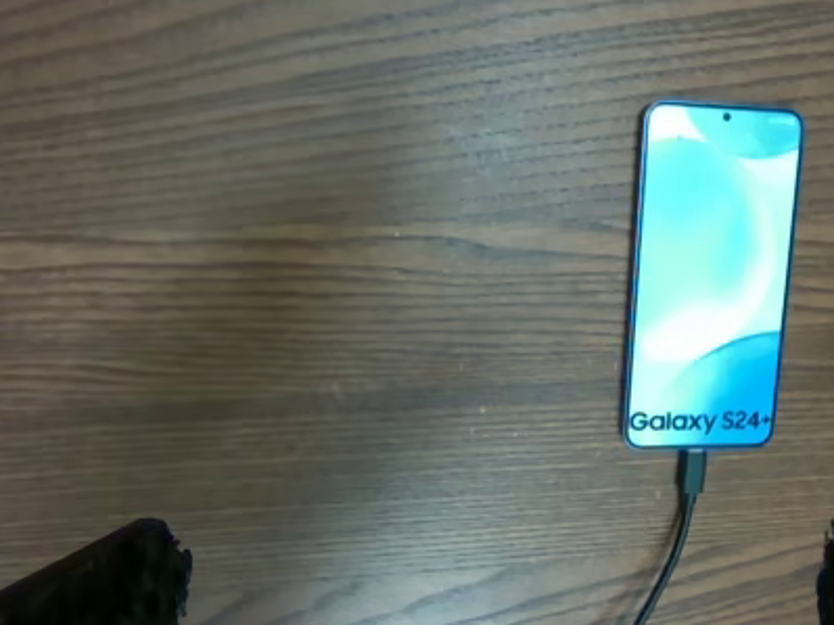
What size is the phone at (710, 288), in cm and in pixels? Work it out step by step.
Real size ≈ 15.7 cm
Opposite edges: (699, 448), (724, 105)
Apparent size = sqrt((724 - 699)^2 + (448 - 105)^2) = 344 px
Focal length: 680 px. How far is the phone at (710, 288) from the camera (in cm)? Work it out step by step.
Distance = focal length * real size / apparent size = 680 * 15.7 / 344 = 31.0 cm
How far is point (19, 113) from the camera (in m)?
0.261
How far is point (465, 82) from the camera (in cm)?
28.6
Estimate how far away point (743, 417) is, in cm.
32.3
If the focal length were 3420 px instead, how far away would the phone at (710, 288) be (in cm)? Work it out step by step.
Distance = focal length * real size / apparent size = 3420 * 15.7 / 344 = 156.1 cm
